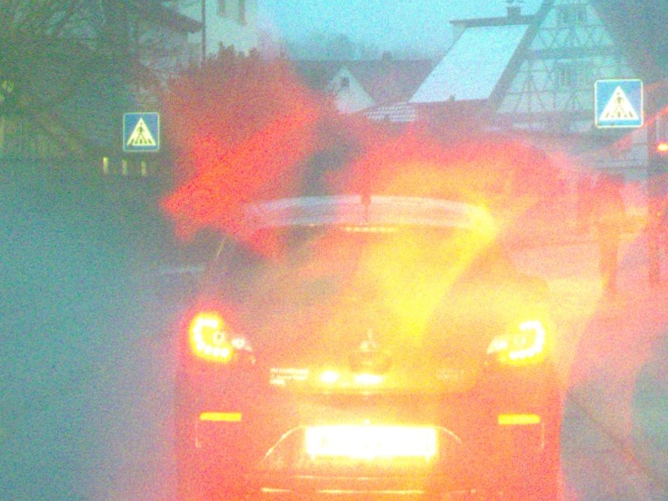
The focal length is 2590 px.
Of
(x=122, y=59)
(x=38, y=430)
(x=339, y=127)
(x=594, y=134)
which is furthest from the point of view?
(x=339, y=127)

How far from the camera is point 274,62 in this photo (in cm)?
6018

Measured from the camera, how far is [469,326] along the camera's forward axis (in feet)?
33.4

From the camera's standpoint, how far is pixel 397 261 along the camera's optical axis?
33.4ft

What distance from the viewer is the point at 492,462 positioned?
10.1 m

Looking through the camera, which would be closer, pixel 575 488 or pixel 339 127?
pixel 575 488

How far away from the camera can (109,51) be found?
50344 millimetres

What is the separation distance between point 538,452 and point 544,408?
17 cm

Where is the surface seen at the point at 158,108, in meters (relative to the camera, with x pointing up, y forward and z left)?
(2.75, 50.45, 3.43)

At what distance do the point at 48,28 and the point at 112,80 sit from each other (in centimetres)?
909

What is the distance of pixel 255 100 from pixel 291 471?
4066cm

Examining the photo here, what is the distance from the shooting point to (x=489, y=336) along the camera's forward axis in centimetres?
1014

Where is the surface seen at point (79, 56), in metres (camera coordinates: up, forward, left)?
(3.76, 50.31, 4.94)

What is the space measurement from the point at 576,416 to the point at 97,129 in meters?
40.7

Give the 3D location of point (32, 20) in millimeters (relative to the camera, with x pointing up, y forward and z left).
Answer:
(3754, 42385, 4958)

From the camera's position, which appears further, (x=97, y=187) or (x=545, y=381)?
(x=97, y=187)

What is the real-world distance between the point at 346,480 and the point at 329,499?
98 mm

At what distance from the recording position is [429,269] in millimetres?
10137

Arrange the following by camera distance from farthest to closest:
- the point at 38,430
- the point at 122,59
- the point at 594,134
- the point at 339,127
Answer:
the point at 339,127 > the point at 122,59 > the point at 594,134 > the point at 38,430

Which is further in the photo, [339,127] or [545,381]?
[339,127]

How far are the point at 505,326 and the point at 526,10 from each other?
31.2 metres

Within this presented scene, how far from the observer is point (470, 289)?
33.3 feet

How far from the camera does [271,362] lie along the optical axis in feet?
33.3
